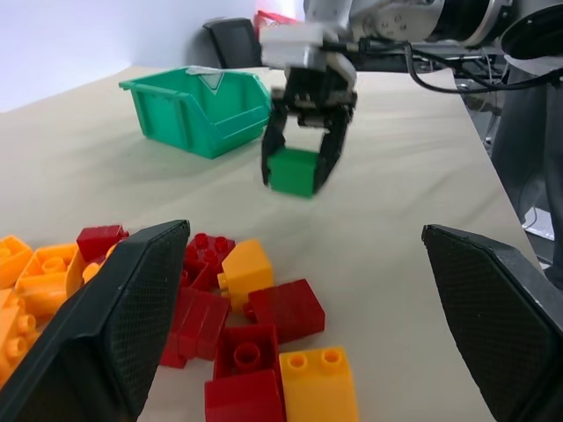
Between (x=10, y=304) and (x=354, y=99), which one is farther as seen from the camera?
(x=354, y=99)

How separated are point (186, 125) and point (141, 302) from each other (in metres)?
0.359

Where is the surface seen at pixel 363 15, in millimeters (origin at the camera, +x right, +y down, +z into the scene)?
(66, -159, 276)

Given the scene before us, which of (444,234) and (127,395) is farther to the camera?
(444,234)

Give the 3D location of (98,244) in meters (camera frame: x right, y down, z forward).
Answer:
(-0.123, 0.022, 0.230)

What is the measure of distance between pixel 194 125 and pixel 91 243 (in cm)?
20.2

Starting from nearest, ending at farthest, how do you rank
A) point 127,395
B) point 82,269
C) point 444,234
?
point 127,395 → point 444,234 → point 82,269

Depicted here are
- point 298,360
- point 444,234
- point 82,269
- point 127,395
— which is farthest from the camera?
point 82,269

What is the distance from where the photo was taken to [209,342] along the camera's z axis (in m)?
0.167

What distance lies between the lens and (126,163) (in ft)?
1.306

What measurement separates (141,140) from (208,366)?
1.176ft

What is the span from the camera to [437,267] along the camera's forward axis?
94 millimetres

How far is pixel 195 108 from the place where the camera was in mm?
378

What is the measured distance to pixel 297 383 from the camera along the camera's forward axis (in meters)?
0.147

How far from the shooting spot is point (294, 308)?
0.636 ft

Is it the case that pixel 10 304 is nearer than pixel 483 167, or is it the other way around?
pixel 10 304

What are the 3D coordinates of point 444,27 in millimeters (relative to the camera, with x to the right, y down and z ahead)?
(136, -155, 286)

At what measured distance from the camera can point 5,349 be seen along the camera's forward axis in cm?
16.4

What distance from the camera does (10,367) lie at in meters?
0.161

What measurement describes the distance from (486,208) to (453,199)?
0.027 m

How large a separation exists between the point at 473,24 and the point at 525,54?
0.186 ft

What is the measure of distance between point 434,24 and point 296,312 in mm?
259

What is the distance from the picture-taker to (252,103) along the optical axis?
47.4 cm
